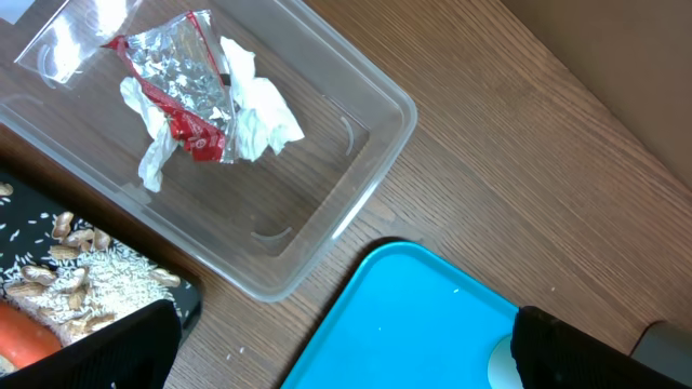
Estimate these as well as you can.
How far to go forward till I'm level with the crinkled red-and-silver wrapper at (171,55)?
0.221 metres
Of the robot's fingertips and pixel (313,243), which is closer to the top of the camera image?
pixel (313,243)
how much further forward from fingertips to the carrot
0.132 metres
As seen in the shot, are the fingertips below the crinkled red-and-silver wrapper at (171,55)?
yes
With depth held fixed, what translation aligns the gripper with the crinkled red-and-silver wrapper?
left by 0.138 metres; up by 0.050 metres
